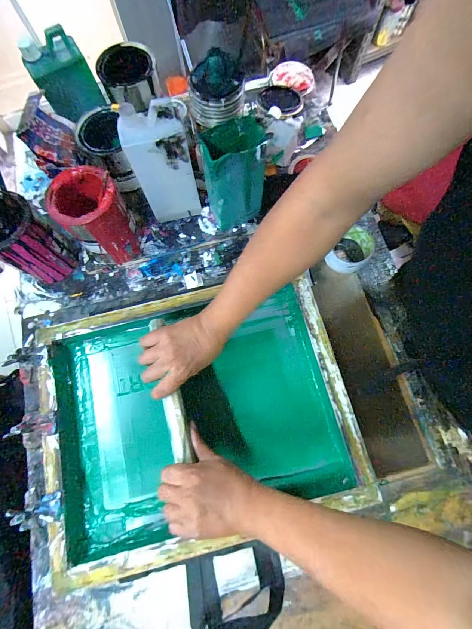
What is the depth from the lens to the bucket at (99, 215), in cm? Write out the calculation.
Edge pixels: (70, 168), (119, 265)
Actual size across the view ≈ 20.1 cm
Apparent size = sqrt((119 - 70)^2 + (265 - 168)^2) = 109 px
Focal length ≈ 290 px
Depth = focal length * actual size / apparent size = 290 * 20.1 / 109 = 53.5 cm
